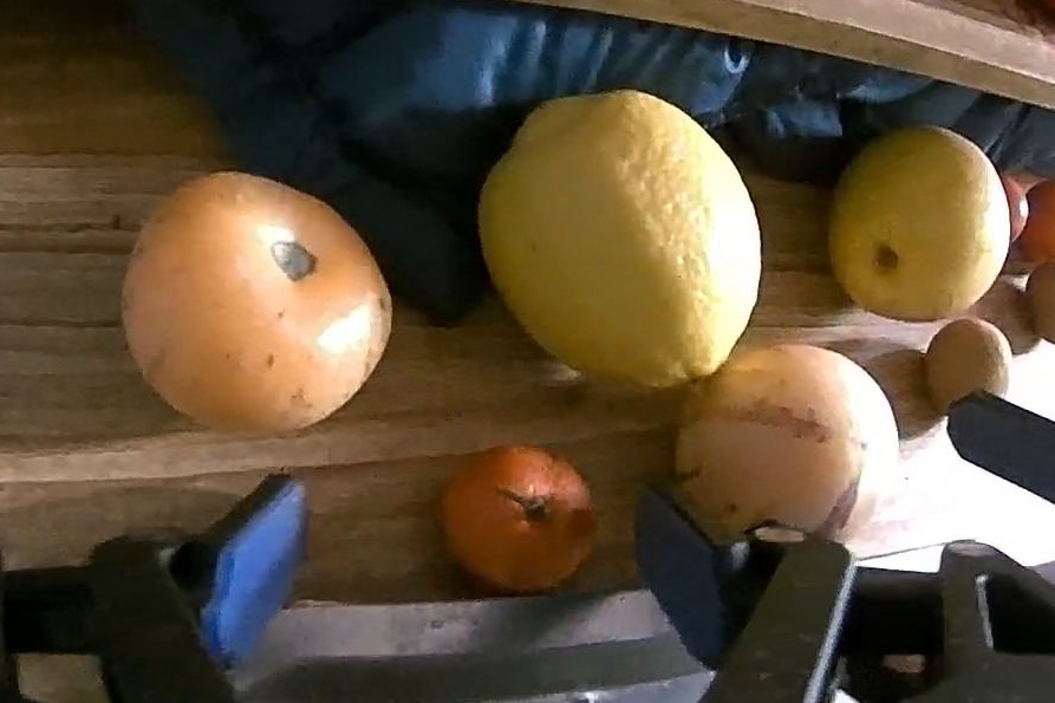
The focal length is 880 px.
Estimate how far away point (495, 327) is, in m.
0.192
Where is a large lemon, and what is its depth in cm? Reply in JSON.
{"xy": [618, 238], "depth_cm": 15.7}
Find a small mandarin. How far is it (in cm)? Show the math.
Pixel: (518, 519)
Opposite edges: (441, 525), (595, 515)
Apparent size = √((595 − 441)² + (525 − 515)²) = 154 px
True size ≈ 2.9 cm
Distance from the camera = focal length × true size ÷ apparent size = 880 × 2.9 ÷ 154 = 16.6 cm
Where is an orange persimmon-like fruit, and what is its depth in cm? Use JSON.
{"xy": [253, 300], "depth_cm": 13.9}
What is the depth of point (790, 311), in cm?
22.1
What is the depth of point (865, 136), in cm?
23.1
